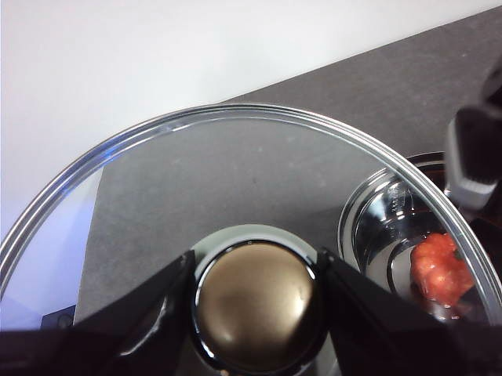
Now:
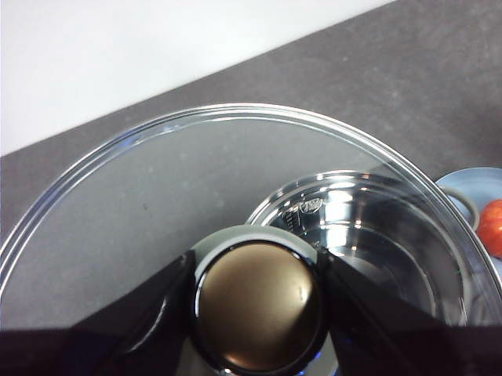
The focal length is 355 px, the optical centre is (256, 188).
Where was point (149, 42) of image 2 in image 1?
[271, 35]
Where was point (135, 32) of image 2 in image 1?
[261, 26]
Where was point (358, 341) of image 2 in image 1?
on the gripper
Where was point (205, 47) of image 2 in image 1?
[321, 41]
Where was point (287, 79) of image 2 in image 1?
[399, 73]
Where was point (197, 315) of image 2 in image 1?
moved
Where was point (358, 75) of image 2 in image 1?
[478, 71]
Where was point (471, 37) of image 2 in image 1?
out of view
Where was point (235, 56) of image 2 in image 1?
[348, 50]
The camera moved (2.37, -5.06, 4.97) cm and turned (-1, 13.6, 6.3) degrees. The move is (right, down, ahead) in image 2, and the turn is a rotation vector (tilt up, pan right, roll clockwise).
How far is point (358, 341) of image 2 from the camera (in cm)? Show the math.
In image 1: it moves with the camera, so can't triangulate
Depth ≈ 8.9 cm
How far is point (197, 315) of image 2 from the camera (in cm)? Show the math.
In image 1: it moved, so can't triangulate
Depth ≈ 10.4 cm
